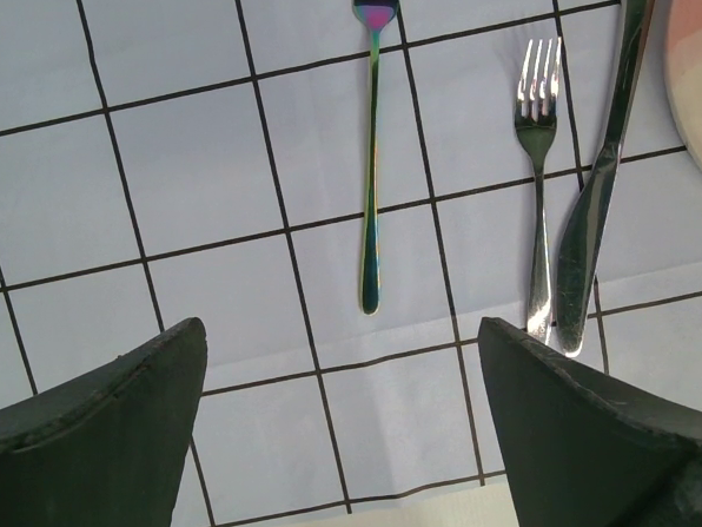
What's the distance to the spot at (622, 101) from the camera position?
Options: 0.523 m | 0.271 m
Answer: 0.271 m
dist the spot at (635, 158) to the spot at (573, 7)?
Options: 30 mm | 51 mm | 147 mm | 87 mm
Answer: 87 mm
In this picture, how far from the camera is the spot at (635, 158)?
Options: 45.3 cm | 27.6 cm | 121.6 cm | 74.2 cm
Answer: 27.6 cm
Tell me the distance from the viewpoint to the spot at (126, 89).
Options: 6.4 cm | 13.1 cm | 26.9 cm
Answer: 26.9 cm
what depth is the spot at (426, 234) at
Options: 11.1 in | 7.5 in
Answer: 11.1 in
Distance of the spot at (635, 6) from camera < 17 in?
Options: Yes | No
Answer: Yes
